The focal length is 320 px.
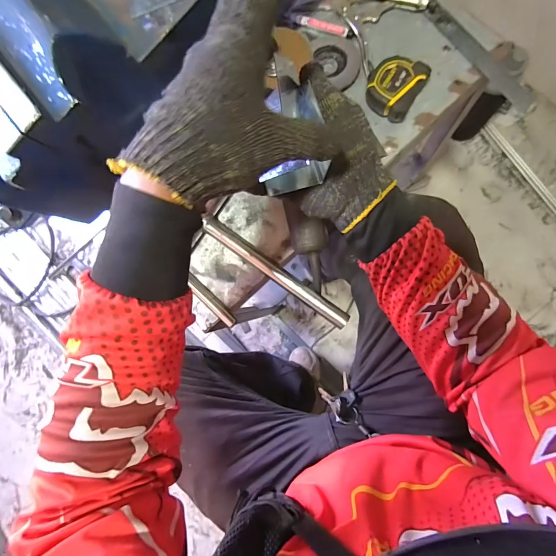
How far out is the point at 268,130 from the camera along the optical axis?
0.659ft

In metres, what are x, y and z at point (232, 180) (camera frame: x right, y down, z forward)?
(-0.029, -0.062, 0.200)

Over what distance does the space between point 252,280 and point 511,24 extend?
986mm

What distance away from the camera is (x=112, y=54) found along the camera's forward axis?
1.048ft

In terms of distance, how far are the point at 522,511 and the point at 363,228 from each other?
232 mm

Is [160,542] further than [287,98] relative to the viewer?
No

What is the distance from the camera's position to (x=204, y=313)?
1.657ft

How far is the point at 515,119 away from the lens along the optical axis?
905mm

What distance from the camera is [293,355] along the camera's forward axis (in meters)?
0.95

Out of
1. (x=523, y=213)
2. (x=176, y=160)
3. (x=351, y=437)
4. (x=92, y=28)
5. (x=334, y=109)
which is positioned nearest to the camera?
(x=176, y=160)

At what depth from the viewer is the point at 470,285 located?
0.29 meters

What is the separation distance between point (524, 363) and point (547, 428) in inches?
2.42

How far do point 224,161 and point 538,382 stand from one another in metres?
0.30

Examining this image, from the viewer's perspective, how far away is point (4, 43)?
0.29 meters

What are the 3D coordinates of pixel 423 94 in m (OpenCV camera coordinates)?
(0.209, -0.265, 0.454)

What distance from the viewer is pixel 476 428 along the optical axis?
0.29m

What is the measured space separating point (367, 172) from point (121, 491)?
309mm

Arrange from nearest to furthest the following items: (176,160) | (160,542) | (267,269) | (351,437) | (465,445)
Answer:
1. (176,160)
2. (160,542)
3. (465,445)
4. (351,437)
5. (267,269)

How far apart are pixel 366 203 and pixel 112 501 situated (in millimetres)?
298

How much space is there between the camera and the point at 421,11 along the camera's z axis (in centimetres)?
45.5

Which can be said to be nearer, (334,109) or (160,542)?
(160,542)

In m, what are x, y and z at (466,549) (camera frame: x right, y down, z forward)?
(0.062, 0.089, 0.104)

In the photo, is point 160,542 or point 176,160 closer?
point 176,160
